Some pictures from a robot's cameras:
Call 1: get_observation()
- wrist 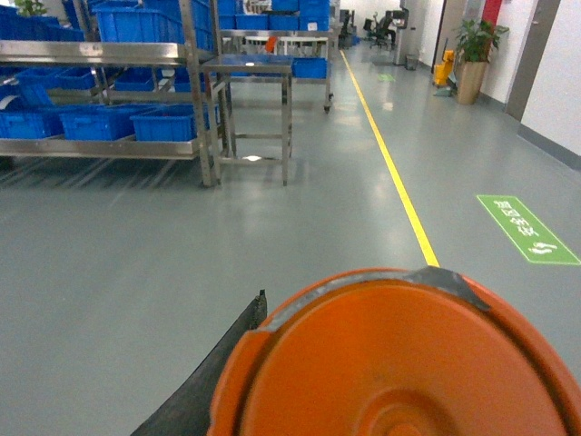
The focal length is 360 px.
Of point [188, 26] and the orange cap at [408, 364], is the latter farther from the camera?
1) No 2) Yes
1
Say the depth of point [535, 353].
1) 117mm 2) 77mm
2
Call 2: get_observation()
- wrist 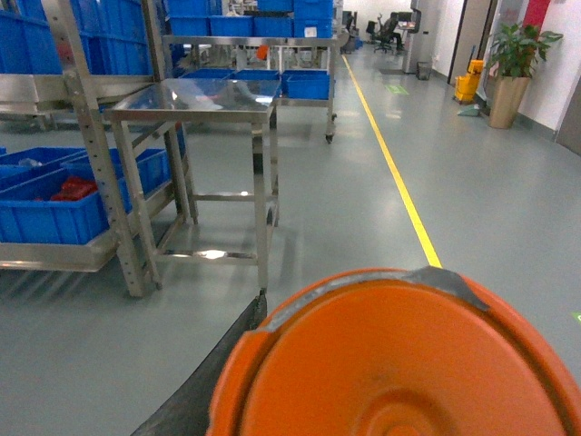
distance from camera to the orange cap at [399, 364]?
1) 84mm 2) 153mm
1
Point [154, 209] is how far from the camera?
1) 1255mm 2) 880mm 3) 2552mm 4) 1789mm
4
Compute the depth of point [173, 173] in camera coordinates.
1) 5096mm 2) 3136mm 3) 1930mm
3
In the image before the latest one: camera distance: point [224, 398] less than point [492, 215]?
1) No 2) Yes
2
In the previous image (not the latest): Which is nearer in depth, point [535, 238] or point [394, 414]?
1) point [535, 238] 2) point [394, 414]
2
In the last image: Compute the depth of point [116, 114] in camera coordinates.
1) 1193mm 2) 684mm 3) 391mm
1
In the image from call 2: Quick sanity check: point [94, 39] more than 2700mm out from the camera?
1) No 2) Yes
1
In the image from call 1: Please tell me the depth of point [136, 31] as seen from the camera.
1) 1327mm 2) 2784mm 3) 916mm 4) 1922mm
4
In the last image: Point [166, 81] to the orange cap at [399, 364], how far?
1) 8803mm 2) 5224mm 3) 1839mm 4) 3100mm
3
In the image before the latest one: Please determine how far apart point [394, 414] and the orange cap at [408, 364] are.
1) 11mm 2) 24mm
1
